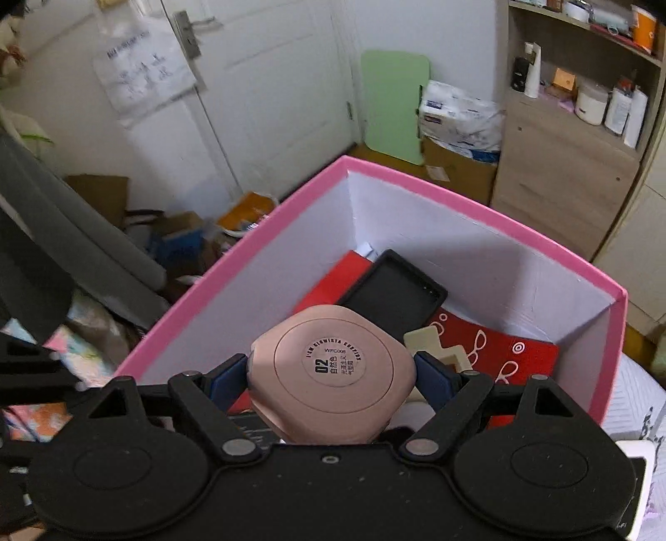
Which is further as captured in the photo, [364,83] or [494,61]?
[364,83]

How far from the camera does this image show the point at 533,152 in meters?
0.74

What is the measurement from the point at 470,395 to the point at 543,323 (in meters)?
0.15

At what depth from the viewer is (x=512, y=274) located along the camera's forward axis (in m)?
0.17

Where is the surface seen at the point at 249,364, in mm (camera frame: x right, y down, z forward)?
(-31, 28, 113)

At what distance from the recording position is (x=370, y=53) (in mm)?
1148

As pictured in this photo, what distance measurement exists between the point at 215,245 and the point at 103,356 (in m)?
0.60

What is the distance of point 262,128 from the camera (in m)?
1.14

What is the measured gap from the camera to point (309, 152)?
1396mm

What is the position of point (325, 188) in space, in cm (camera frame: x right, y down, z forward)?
(-0.3, -6.8, 20.0)

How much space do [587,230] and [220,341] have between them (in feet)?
3.66

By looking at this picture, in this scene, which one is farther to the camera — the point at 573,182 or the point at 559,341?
the point at 573,182

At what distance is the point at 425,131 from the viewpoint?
1.11 metres

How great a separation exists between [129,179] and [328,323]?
1044 mm

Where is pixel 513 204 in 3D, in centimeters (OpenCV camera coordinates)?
(66.1, -31.0, 94.6)

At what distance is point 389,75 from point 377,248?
135.8 centimetres

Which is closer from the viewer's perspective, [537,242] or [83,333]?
[537,242]

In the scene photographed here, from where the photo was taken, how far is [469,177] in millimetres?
1119

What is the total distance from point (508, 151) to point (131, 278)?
1191 mm

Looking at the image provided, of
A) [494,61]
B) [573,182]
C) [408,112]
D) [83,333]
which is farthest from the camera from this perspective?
[408,112]

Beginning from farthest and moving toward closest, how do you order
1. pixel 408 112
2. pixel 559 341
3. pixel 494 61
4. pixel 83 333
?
pixel 408 112 > pixel 494 61 > pixel 83 333 > pixel 559 341

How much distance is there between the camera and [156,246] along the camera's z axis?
86.5cm

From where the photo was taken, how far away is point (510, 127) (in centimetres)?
74.5
